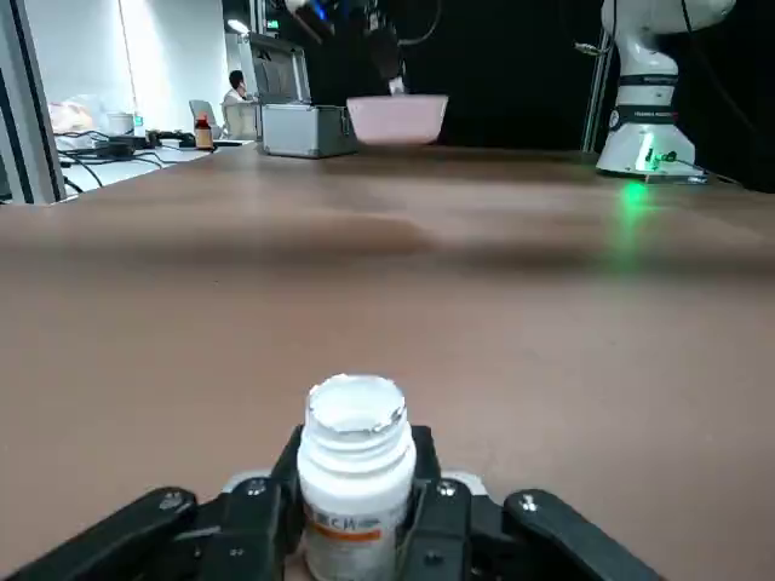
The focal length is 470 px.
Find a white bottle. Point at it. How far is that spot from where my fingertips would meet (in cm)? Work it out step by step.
Where the fingertips would meet: at (364, 449), depth ≈ 15.6 cm
White bottle: at (356, 484), depth ≈ 11.7 cm
Forward = object depth − fingertip depth = 11.7 − 15.6 = -3.9 cm
Right of the fingertips ≈ 0.0 cm
Down from the fingertips ≈ -0.4 cm
Distance = √(forward² + right² + down²) = √((-3.9)² + 0.0² + (-0.4)²) = 3.9 cm
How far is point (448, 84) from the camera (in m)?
1.611
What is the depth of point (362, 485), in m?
0.117
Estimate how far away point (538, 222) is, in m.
0.577
